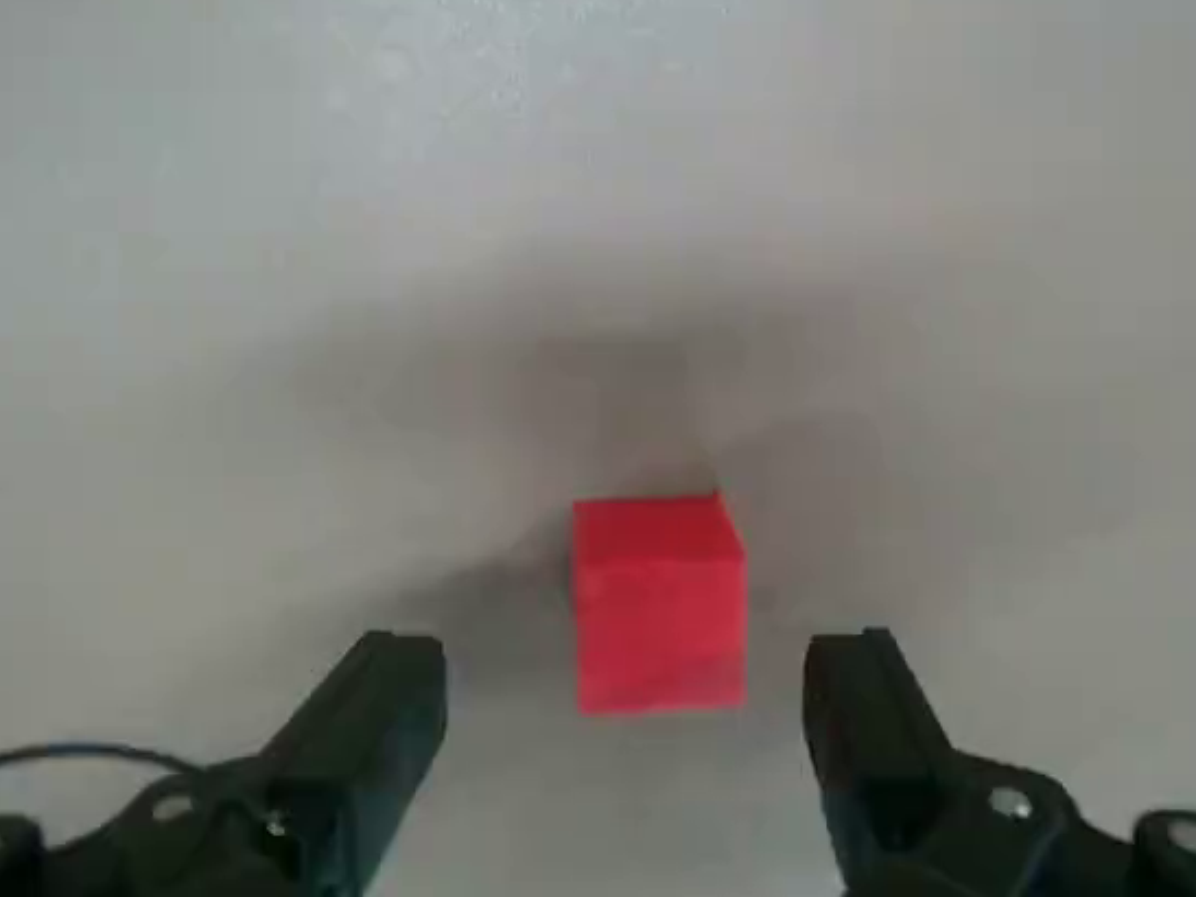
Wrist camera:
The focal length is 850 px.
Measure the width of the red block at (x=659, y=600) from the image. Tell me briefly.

The span of the red block at (x=659, y=600) from edge to edge is 34 millimeters.

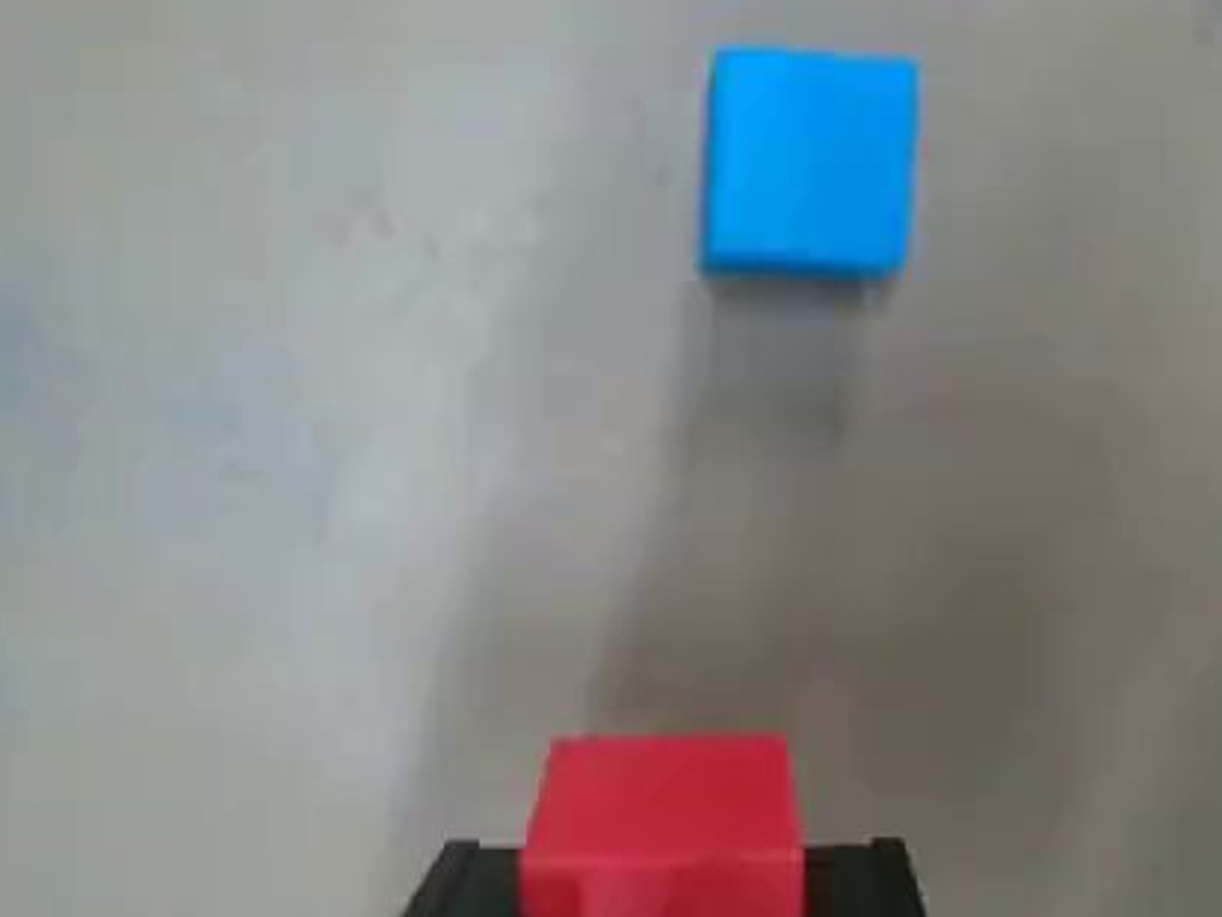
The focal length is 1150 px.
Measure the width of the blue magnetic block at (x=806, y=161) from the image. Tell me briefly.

The span of the blue magnetic block at (x=806, y=161) from edge to edge is 37 millimeters.

